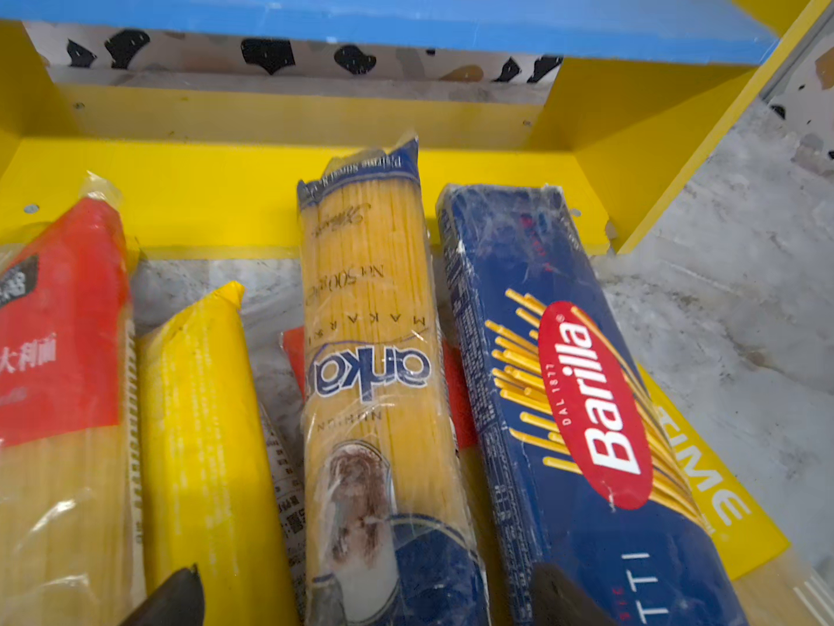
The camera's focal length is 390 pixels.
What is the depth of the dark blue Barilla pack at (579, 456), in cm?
15.7
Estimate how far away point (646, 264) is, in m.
0.330
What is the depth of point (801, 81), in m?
0.519
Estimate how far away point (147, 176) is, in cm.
31.2
